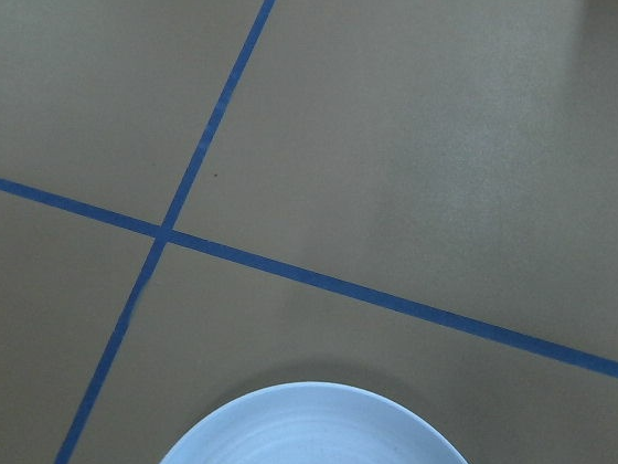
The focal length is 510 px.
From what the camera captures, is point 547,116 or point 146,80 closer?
point 547,116

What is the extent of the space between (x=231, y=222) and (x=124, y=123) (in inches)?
5.20

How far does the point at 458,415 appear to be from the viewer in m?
0.322

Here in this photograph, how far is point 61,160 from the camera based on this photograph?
1.398 feet

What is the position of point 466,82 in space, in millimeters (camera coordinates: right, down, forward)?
(122, -116, 395)

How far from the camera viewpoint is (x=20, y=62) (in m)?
0.467

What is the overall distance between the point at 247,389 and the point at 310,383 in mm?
52

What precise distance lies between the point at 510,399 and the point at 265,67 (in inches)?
12.28

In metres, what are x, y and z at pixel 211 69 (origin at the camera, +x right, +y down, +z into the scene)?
(-0.082, -0.136, 0.434)

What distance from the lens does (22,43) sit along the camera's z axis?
1.554 ft

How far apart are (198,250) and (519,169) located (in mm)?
243

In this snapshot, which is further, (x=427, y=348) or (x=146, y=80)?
(x=146, y=80)

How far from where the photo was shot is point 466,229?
35.8cm

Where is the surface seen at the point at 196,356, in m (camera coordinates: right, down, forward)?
(-0.078, 0.087, 0.358)

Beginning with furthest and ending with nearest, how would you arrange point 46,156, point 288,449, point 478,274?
point 46,156, point 478,274, point 288,449

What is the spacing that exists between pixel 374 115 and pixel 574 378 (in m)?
0.233

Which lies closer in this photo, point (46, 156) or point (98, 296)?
point (98, 296)

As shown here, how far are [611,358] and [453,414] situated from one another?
0.108m

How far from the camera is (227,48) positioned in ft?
1.439

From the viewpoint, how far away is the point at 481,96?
0.389 meters

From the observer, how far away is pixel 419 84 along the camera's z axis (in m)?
0.401

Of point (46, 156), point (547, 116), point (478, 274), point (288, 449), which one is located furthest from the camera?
point (46, 156)

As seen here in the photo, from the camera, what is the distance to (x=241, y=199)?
391 mm
